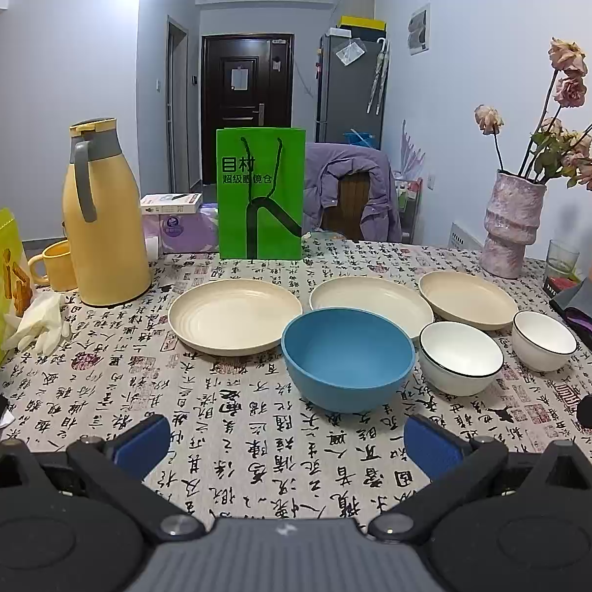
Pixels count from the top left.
Query: Which is closer to where the photo was taken from, the yellow thermos located at x=105, y=216 or the yellow mug located at x=56, y=265?
Result: the yellow thermos
Query: Is the green bag located at x=260, y=191 or is the blue bowl located at x=349, y=357 the farther one from the camera?
Result: the green bag
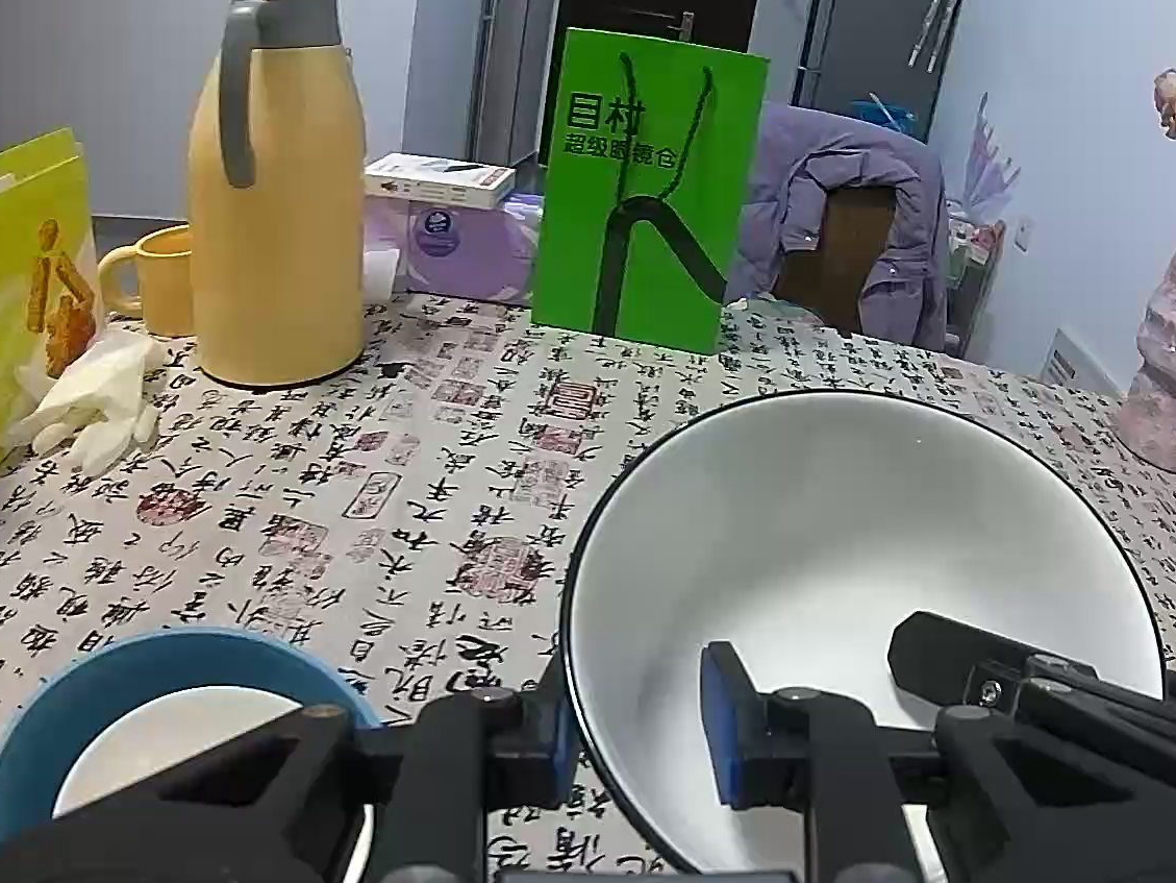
Query: Which is closer to where the photo was taken from, the green paper bag located at x=645, y=190 or the printed tablecloth located at x=405, y=492?
Result: the printed tablecloth
Query: Is the yellow thermos located at x=280, y=179 or is the yellow mug located at x=155, y=278 the farther one from the camera?
Result: the yellow mug
